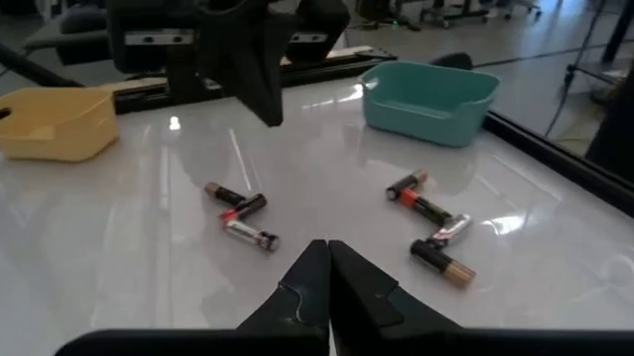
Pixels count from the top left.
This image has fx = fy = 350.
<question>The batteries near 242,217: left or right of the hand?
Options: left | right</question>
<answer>left</answer>
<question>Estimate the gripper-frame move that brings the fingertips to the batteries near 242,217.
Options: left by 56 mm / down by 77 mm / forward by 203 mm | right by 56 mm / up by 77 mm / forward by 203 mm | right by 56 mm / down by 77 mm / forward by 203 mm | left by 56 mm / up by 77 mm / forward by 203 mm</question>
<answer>left by 56 mm / down by 77 mm / forward by 203 mm</answer>
